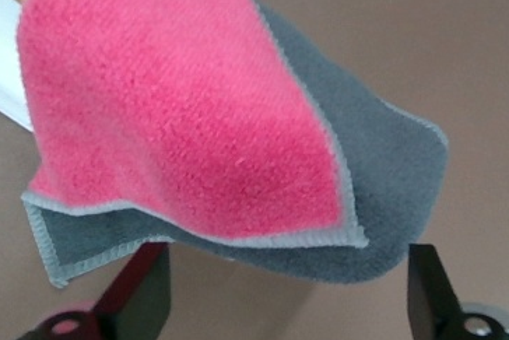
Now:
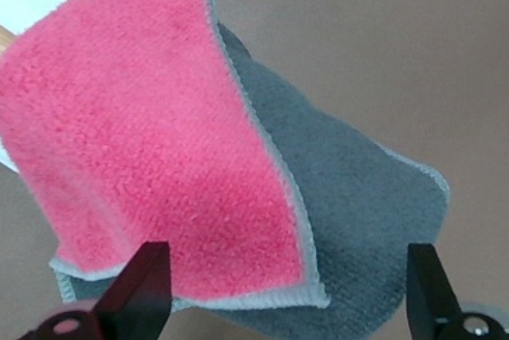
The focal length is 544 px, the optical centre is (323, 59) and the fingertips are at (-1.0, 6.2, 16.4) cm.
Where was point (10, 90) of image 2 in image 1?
[50, 20]
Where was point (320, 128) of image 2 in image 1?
[337, 79]
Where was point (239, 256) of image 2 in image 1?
[280, 199]
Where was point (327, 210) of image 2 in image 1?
[356, 158]
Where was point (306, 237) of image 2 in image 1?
[346, 183]
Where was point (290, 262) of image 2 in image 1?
[327, 206]
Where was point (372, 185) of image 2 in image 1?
[384, 136]
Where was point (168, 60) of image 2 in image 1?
[204, 1]
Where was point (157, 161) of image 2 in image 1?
[207, 104]
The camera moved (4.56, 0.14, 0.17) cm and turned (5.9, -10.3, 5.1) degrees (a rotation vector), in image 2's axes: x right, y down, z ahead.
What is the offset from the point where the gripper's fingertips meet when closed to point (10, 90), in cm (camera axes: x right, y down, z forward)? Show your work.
In image 1: (50, 20)
Lens distortion: small
Without the rotation = (50, 20) rotated by (-5.9, 10.3, -5.1) degrees = (164, 95)
Shift in x = 164 - 10 = 154 px
Pixels from centre = 164 - 323 = -159 px
Depth = (focal length * move right - pixels from centre * move ahead) / shift = (544 * 4.56 - (-159) * 0.17) / 154 = (2480.64 - (-27.03)) / 154 = 2507.67 / 154 = 16.3 cm
Right of the camera = (x - centre x) * depth / focal length = (10 - 323) * 16.3 / 544 = -9.4 cm
Down from the camera = (y - centre y) * depth / focal length = (90 - 59) * 16.3 / 544 = 0.9 cm
Offset = (right, down, depth) - fingertips = (-9.4, 0.9, 16.3) - (-1.0, 6.2, 16.4) = (-8.4, -5.3, -0.1) cm
Between the fingers? no
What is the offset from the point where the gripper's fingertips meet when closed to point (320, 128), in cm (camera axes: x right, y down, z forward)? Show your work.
In image 1: (337, 79)
Lens distortion: small
Without the rotation = (337, 79) rotated by (-5.9, 10.3, -5.1) degrees = (441, 131)
Shift in x = 441 - 320 = 121 px
Pixels from centre = 441 - 323 = 118 px
Depth = (focal length * move right - pixels from centre * move ahead) / shift = (544 * 4.56 - 118 * 0.17) / 121 = (2480.64 - 20.06) / 121 = 2460.58 / 121 = 20.3 cm
Right of the camera = (x - centre x) * depth / focal length = (320 - 323) * 20.3 / 544 = -0.1 cm
Down from the camera = (y - centre y) * depth / focal length = (128 - 59) * 20.3 / 544 = 2.6 cm
Offset = (right, down, depth) - fingertips = (-0.1, 2.6, 20.3) - (-1.0, 6.2, 16.4) = (0.9, -3.6, 3.9) cm
Between the fingers? no
